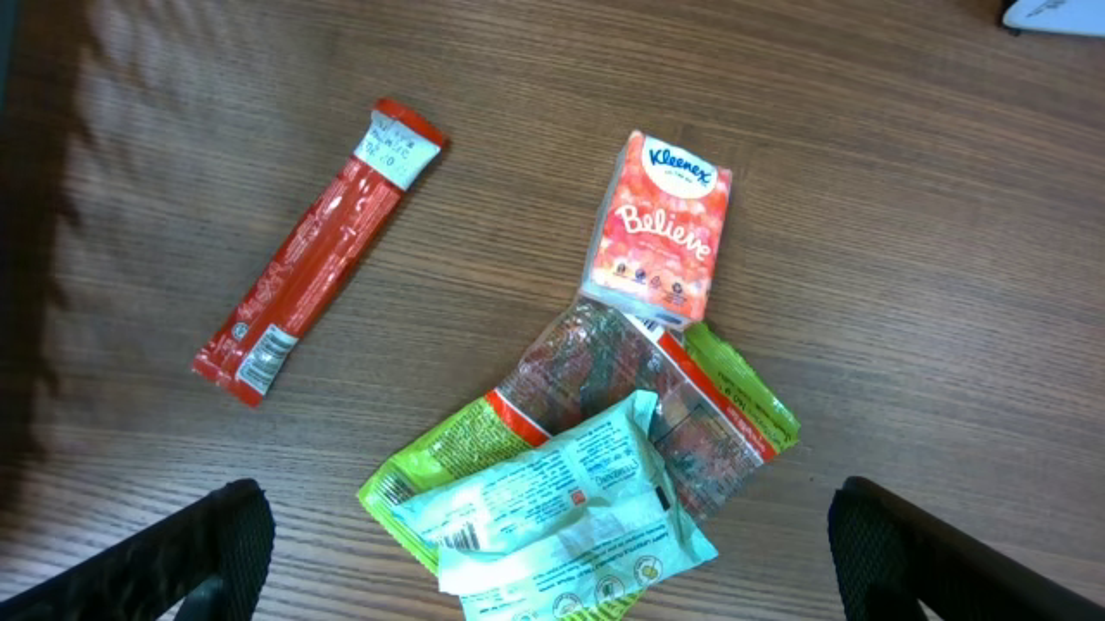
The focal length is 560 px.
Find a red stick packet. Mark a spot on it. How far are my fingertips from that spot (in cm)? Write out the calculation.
Where the fingertips would meet: at (549, 510), depth: about 9.5 cm
Red stick packet: at (239, 359), depth: about 25.1 cm
Ahead = object depth - fingertip depth = 25.1 - 9.5 = 15.6 cm
Right of the fingertips: about -14.1 cm
Down from the fingertips: about -1.2 cm
Total distance = sqrt(ahead^2 + right^2 + down^2) = sqrt(15.6^2 + (-14.1)^2 + (-1.2)^2) = 21.1 cm
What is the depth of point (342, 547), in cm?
27.4
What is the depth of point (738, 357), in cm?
28.4
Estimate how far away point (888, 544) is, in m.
0.08
